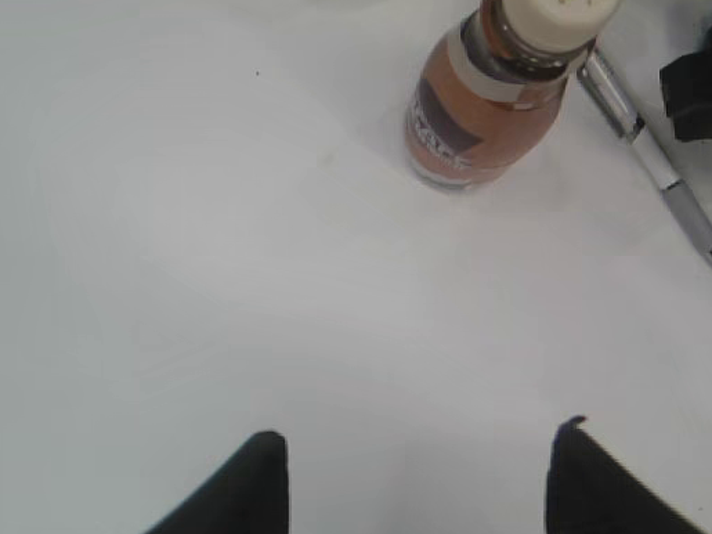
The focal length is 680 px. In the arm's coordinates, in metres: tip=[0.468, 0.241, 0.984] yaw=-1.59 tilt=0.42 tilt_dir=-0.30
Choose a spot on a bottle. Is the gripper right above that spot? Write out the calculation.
Bottle: pixel (485, 101)
Going straight down, the gripper lands at: (357, 377)
Error right in the picture ≈ 0.039 m
Error up in the picture ≈ 0.107 m
Picture right, in the arm's axes = (cos(yaw), sin(yaw)) = (cos(-1.59), sin(-1.59)) = (-0.019, -1.000)
Picture up, in the arm's axes = (-sin(yaw), cos(yaw)) = (1.000, -0.019)
Move = error right × picture right + error up × picture up = 0.039 × (-0.019, -1.000) + 0.107 × (1.000, -0.019) = (0.106, -0.041) m
Target = tip + move = (0.468, 0.241) + (0.106, -0.041) = (0.574, 0.200) m
Length of the move = √(0.106² + (-0.041)²) = 0.114 m
Lined up (within 0.02 m)? 0.114 ≥ 0.02, so no
